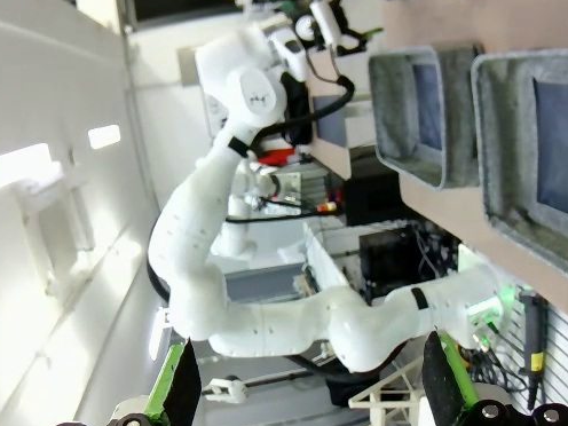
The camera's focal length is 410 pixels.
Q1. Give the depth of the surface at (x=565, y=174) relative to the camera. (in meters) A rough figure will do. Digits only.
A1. 0.42

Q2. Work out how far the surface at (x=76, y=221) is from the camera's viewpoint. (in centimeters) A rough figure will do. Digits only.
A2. 321

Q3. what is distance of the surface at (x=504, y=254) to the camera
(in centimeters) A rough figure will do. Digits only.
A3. 59

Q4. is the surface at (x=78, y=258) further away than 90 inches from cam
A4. Yep

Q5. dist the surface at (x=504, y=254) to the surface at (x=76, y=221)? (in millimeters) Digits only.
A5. 3332

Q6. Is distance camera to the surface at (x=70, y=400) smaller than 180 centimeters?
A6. Nope

